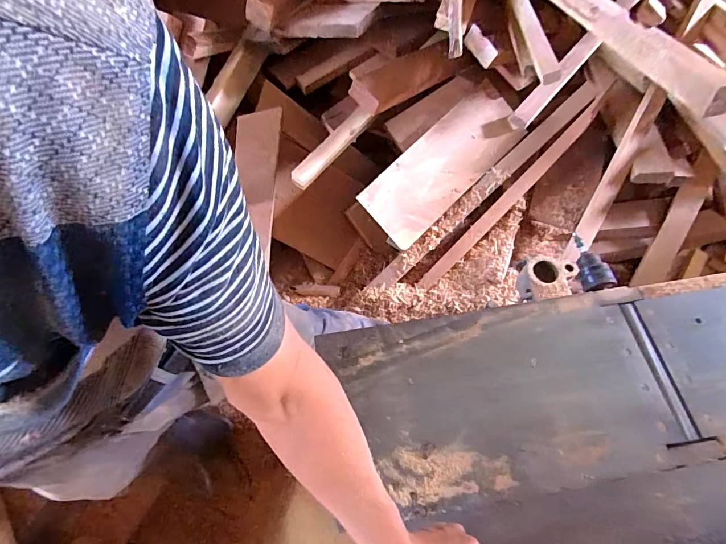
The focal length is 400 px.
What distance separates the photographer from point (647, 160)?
115.1 centimetres

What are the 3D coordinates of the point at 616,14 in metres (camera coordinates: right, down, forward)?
(0.488, -0.495, 0.762)

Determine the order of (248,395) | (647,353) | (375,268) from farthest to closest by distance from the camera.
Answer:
(375,268) > (647,353) > (248,395)

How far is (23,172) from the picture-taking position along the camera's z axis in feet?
0.431

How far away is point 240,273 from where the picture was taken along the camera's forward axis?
0.771 ft

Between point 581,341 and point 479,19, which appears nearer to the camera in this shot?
point 581,341

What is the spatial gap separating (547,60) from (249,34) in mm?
799

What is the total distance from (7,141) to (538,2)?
1289mm

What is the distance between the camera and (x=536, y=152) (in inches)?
46.15

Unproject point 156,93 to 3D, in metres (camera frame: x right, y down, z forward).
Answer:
(-0.078, -0.068, 0.151)

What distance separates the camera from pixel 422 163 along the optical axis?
1.160 metres

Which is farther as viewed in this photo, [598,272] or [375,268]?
[375,268]

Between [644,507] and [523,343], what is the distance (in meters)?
0.249

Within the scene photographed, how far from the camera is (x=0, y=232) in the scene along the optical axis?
150 millimetres

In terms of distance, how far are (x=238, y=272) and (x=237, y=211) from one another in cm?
3.9

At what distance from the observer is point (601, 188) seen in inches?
45.76

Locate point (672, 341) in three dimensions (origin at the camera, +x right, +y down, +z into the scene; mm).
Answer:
(482, 108, 619)

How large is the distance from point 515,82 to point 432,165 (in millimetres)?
341

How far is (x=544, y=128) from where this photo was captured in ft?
3.867

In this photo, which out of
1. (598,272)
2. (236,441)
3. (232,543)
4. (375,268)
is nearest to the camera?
(598,272)

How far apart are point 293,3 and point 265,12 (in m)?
0.211

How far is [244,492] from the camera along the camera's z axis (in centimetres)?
107.8

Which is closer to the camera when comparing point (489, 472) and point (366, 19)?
point (489, 472)
